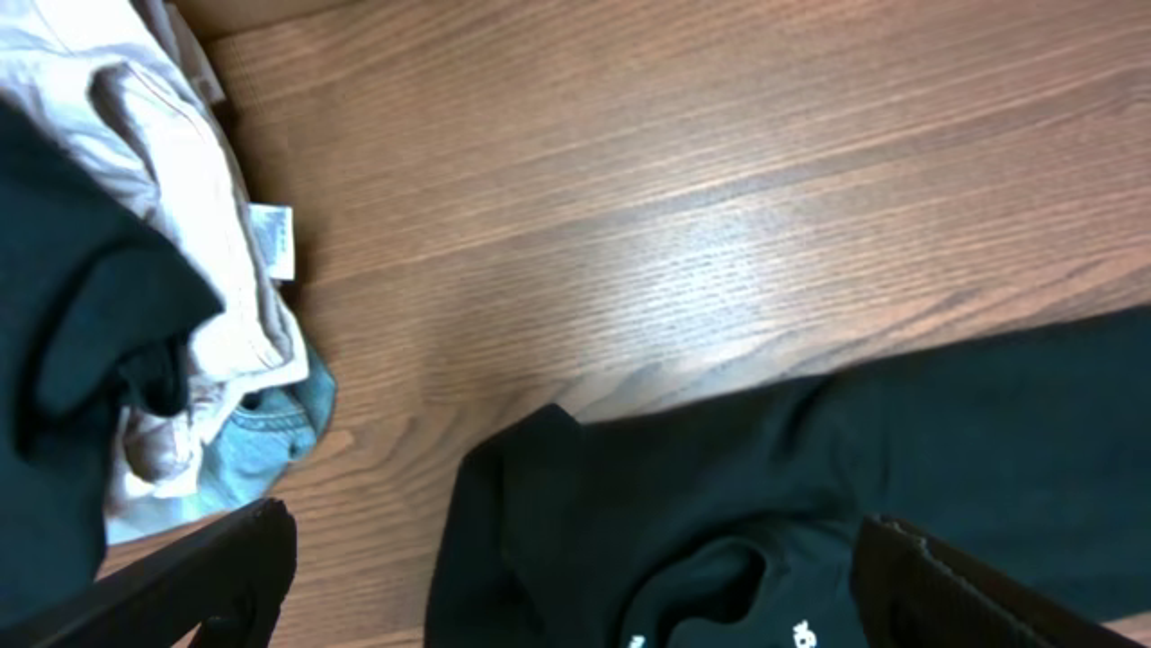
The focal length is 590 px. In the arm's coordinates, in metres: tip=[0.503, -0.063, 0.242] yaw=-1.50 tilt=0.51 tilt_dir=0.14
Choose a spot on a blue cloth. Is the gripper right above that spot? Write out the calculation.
Blue cloth: pixel (270, 434)
Where the gripper would land: (591, 405)
Gap right in the picture: about -0.162 m
Gap up in the picture: about -0.014 m
Picture right, in the arm's axes = (cos(yaw), sin(yaw)) = (cos(-1.50), sin(-1.50)) = (0.071, -0.997)
Picture up, in the arm's axes = (-sin(yaw), cos(yaw)) = (0.997, 0.071)
Move = gap right * picture right + gap up * picture up = -0.162 * (0.071, -0.997) + (-0.014) * (0.997, 0.071) = (-0.025, 0.161) m
Goal = tip + move = (0.503, -0.063) + (-0.025, 0.161) = (0.478, 0.098) m
Length of the move = sqrt((-0.025)^2 + 0.161^2) = 0.163 m
Lined up (within 0.02 m)? 0.163 >= 0.02, so no
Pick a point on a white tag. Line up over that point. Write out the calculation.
White tag: pixel (270, 215)
Where the gripper would land: (591, 405)
Gap right in the picture: about -0.162 m
Gap up in the picture: about 0.098 m
Picture right, in the arm's axes = (cos(yaw), sin(yaw)) = (cos(-1.50), sin(-1.50)) = (0.071, -0.997)
Picture up, in the arm's axes = (-sin(yaw), cos(yaw)) = (0.997, 0.071)
Move = gap right * picture right + gap up * picture up = -0.162 * (0.071, -0.997) + 0.098 * (0.997, 0.071) = (0.086, 0.168) m
Goal = tip + move = (0.503, -0.063) + (0.086, 0.168) = (0.589, 0.105) m
Length of the move = sqrt(0.086^2 + 0.168^2) = 0.189 m
Lined up already (within 0.02 m)? 0.189 >= 0.02, so no
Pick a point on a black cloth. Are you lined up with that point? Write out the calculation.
Black cloth: pixel (650, 531)
Where the gripper would land: (591, 405)
Gap right in the picture: about 0.034 m
Gap up in the picture: about -0.072 m
Picture right, in the arm's axes = (cos(yaw), sin(yaw)) = (cos(-1.50), sin(-1.50)) = (0.071, -0.997)
Picture up, in the arm's axes = (-sin(yaw), cos(yaw)) = (0.997, 0.071)
Move = gap right * picture right + gap up * picture up = 0.034 * (0.071, -0.997) + (-0.072) * (0.997, 0.071) = (-0.069, -0.039) m
Goal = tip + move = (0.503, -0.063) + (-0.069, -0.039) = (0.434, -0.102) m
Length of the move = sqrt((-0.069)^2 + (-0.039)^2) = 0.079 m
Lined up (within 0.02 m)? 0.079 >= 0.02, so no
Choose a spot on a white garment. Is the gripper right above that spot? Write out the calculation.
White garment: pixel (94, 81)
Where the gripper would land: (591, 405)
Gap right in the picture: about -0.219 m
Gap up in the picture: about 0.147 m
Picture right, in the arm's axes = (cos(yaw), sin(yaw)) = (cos(-1.50), sin(-1.50)) = (0.071, -0.997)
Picture up, in the arm's axes = (-sin(yaw), cos(yaw)) = (0.997, 0.071)
Move = gap right * picture right + gap up * picture up = -0.219 * (0.071, -0.997) + 0.147 * (0.997, 0.071) = (0.131, 0.229) m
Goal = tip + move = (0.503, -0.063) + (0.131, 0.229) = (0.634, 0.166) m
Length of the move = sqrt(0.131^2 + 0.229^2) = 0.264 m
Lined up (within 0.02 m)? 0.264 >= 0.02, so no
